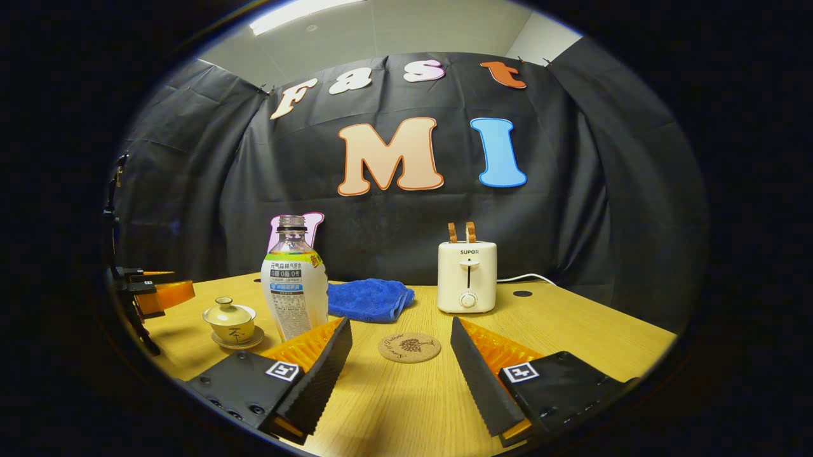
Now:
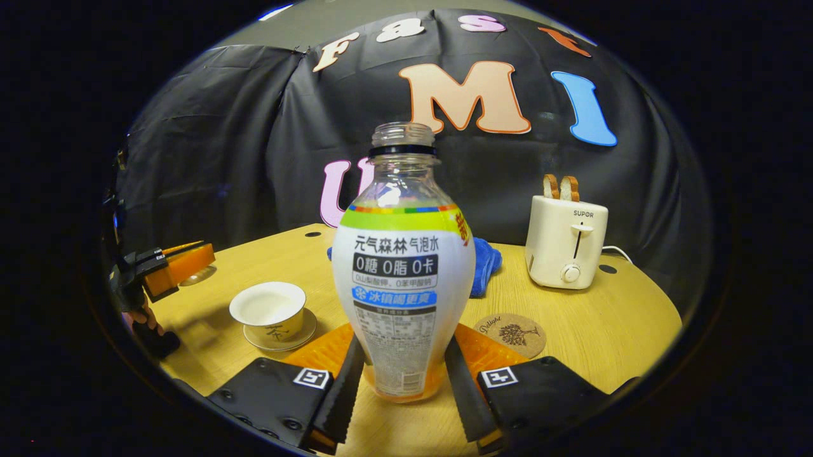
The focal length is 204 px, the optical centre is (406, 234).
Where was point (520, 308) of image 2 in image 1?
[424, 328]
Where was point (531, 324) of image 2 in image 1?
[429, 338]
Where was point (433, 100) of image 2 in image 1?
[363, 162]
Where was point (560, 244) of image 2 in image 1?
[454, 278]
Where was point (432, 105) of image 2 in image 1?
[361, 167]
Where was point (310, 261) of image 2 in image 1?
[256, 300]
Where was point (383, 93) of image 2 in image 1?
[324, 152]
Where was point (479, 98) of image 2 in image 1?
[401, 158]
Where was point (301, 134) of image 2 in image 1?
[253, 185]
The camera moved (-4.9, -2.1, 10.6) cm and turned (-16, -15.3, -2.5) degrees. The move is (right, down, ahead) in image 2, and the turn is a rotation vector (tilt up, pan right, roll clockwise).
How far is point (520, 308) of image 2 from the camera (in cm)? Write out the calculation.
Same point in image 1: (424, 328)
Lens distortion: too large to triangulate
Estimated depth ≈ 24.5 cm
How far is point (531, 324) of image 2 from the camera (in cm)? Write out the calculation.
Same point in image 1: (429, 338)
Lens distortion: too large to triangulate
Estimated depth ≈ 19.9 cm
